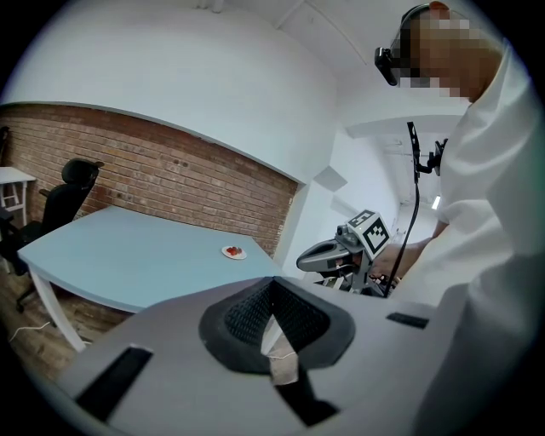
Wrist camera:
(1) Let me know the depth of the point at (299, 148).
Solution: 42.2 in
(2) What's the 3D distance the point at (337, 301) to the plate at (241, 255)?
Solution: 28.4 in
(3) Is the point at (352, 140) nearer the camera than the plate at (241, 255) is?
Solution: no
